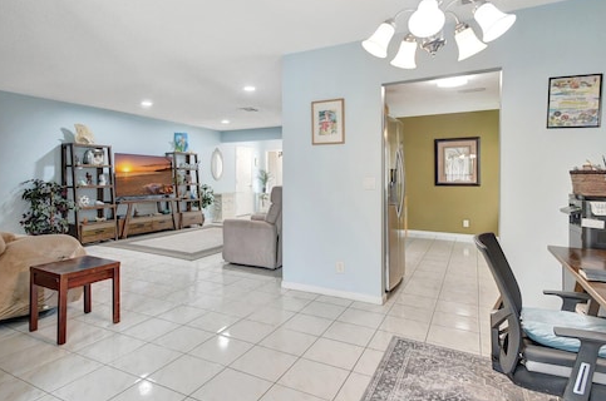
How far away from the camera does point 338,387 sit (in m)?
2.09

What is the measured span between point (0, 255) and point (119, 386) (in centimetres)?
158

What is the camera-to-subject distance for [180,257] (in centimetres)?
507

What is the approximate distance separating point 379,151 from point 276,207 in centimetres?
173

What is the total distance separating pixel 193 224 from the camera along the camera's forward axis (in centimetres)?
795

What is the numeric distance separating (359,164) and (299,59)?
49.7 inches

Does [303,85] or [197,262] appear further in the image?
[197,262]

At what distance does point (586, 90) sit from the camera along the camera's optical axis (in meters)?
2.54

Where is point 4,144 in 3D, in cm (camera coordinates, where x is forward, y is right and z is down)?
(482, -451, -84)

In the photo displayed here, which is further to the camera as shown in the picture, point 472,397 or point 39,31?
point 39,31

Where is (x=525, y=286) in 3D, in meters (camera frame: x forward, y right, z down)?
(2.82, 1.65, 0.63)

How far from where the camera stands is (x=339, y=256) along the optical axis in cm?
349

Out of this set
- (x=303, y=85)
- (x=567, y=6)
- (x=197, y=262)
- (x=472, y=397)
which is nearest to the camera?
(x=472, y=397)

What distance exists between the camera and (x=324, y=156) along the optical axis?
11.4 ft

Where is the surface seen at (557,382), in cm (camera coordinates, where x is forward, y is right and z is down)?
(148, 97, 70)

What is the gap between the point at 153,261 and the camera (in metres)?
4.83

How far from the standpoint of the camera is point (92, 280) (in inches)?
104

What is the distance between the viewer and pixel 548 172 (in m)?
2.67

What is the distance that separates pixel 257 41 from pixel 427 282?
3.17m

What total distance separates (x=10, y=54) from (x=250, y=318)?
3.64 m

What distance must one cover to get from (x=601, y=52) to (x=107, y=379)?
12.7 ft

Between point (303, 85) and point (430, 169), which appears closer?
point (303, 85)

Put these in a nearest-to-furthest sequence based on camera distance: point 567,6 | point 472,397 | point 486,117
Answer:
point 472,397, point 567,6, point 486,117
